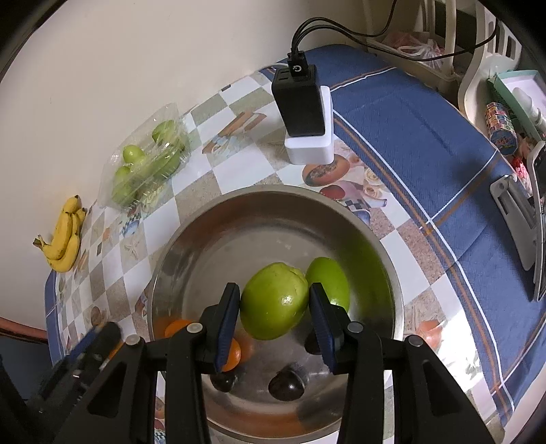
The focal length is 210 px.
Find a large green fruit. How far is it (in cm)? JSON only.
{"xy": [275, 295], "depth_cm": 10.6}
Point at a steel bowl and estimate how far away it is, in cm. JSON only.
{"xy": [255, 227], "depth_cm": 20.8}
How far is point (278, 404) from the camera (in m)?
0.149
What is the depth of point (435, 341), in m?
0.124
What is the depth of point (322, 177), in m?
0.209
